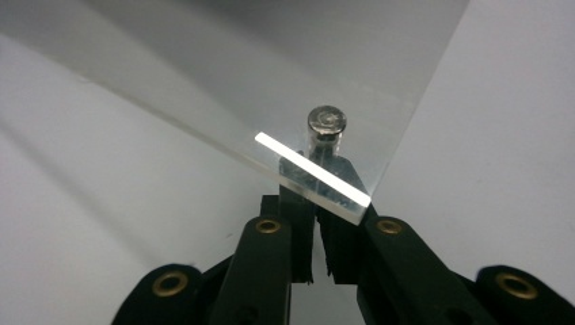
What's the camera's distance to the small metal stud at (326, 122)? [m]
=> 0.075
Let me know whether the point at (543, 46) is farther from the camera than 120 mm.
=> Yep.
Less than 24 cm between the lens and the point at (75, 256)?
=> Yep.
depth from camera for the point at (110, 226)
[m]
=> 0.113
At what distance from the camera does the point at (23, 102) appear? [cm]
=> 13.1
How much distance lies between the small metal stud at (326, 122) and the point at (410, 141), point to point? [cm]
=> 8.5
